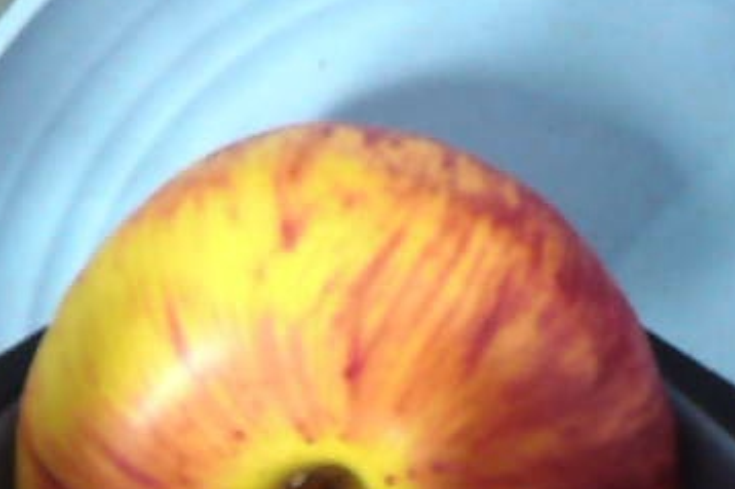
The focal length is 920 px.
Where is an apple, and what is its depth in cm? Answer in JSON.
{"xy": [345, 354], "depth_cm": 7.8}
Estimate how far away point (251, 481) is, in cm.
7.8
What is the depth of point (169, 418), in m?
0.078
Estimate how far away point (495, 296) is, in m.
0.082
